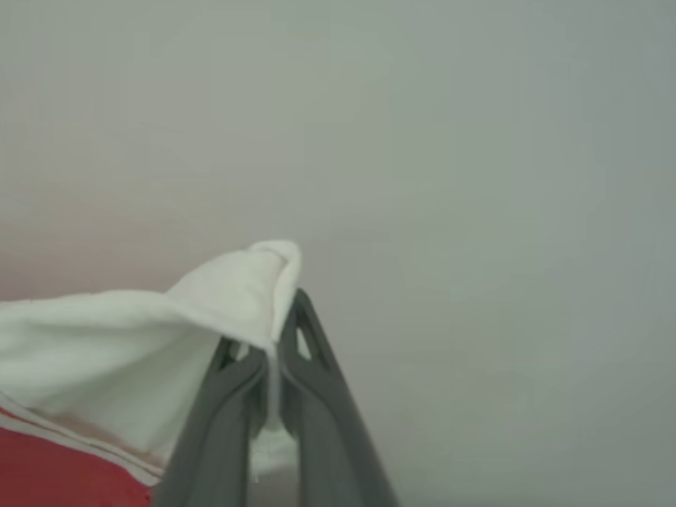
Point <142, 204> is how far from the camera? A rough figure will do. Answer in a sentence.
Answer: The depth of point <142, 204> is 29cm.
How much further away from here is point <672, 348> than point <547, 192>? A rough figure will do. Answer in a sentence.
Answer: In this image, point <672, 348> is behind point <547, 192> by roughly 6cm.
I'd like the distance from the camera to point <465, 414>. A rough figure will do. Answer in a sentence.
Answer: The estimated depth of point <465, 414> from the camera is 40cm.
Which has the larger distance to the camera, point <671, 166> or point <456, 390>? Answer in a sentence.
Answer: In terms of distance to the camera, between point <671, 166> and point <456, 390> the larger belongs to point <456, 390>.
